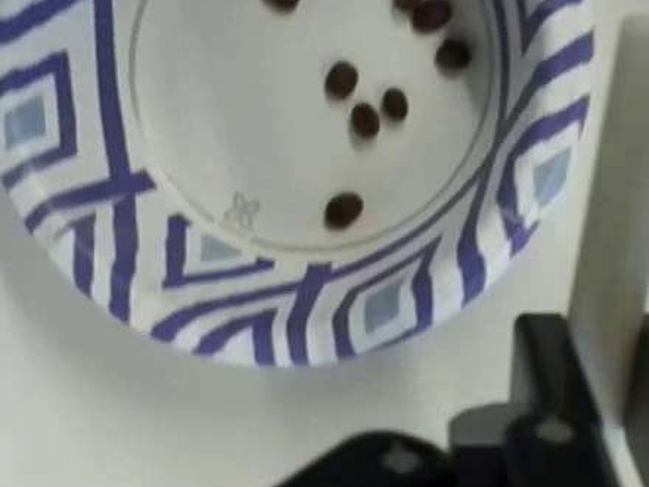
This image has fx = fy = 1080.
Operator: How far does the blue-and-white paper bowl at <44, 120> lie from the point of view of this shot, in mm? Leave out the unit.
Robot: 281
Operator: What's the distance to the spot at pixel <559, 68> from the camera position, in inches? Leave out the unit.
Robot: 9.6
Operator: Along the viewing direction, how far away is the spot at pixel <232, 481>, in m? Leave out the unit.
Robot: 0.300
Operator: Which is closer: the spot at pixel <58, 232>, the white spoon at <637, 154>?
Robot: white spoon at <637, 154>
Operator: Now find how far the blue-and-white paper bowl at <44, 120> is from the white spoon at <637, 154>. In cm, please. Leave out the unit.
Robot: 17.0
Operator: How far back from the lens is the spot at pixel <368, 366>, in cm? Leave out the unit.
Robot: 29.1
